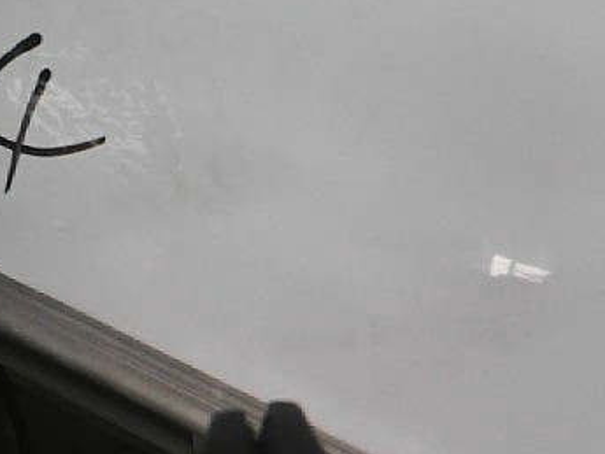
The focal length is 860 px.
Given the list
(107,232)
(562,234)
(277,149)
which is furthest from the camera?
(107,232)

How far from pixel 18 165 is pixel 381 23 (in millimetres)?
145

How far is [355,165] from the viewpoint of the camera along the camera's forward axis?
278 millimetres

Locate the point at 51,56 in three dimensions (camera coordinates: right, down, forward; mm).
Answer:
(-92, -63, 314)

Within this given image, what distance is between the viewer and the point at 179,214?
0.299m

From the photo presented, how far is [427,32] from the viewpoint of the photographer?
0.268 metres

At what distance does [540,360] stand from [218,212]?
115 millimetres

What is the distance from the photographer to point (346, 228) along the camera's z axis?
0.279 m

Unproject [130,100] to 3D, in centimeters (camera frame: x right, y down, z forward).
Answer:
(-6.1, -4.5, 30.4)

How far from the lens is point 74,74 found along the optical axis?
0.311m

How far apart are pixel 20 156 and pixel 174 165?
6.5 cm

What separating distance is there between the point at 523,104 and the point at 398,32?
4.5cm

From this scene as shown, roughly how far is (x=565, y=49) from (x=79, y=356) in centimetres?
19.2

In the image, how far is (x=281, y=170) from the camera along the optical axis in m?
0.286

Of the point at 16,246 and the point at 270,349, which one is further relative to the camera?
the point at 16,246

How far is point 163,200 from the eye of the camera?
30.1 cm

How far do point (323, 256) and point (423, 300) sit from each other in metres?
0.035

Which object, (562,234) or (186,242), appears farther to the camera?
(186,242)

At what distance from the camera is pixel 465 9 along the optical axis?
264 millimetres

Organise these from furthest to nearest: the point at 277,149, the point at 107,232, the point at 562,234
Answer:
1. the point at 107,232
2. the point at 277,149
3. the point at 562,234

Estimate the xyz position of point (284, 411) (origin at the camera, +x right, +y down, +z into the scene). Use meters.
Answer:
(-0.002, 0.025, 0.115)

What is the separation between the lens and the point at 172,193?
299 millimetres

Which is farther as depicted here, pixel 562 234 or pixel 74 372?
pixel 74 372
